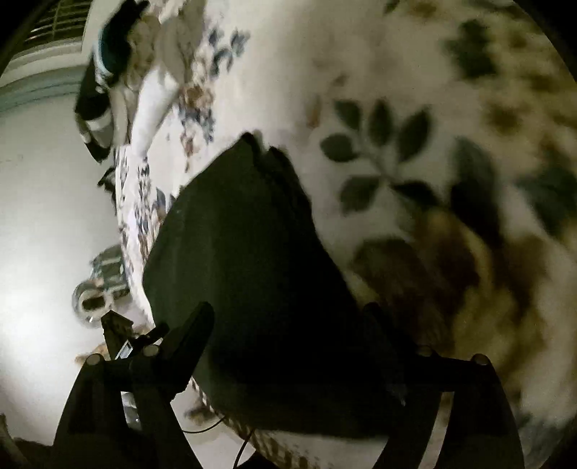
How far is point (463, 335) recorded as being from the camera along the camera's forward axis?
0.267ft

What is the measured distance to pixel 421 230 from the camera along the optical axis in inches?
3.64

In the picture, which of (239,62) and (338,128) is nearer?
(338,128)

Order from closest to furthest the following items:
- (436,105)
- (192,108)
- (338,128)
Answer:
(436,105) < (338,128) < (192,108)

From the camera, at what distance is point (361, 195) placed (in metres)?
0.111

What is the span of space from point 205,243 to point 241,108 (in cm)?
12.3

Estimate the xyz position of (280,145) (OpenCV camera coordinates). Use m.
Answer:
(-0.004, -0.069, 0.146)

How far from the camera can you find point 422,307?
96 millimetres

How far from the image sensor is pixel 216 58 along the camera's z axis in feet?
0.606

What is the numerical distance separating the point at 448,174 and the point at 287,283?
0.109 meters

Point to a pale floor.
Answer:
(43, 217)

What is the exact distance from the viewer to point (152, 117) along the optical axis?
11.25 inches

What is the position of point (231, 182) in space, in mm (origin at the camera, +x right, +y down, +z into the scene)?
(-41, -47, 163)

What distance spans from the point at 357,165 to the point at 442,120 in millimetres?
53

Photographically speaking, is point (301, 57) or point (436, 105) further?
point (301, 57)

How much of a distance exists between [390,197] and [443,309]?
63 mm

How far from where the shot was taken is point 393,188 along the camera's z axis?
0.099 m

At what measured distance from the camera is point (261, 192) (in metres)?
0.149
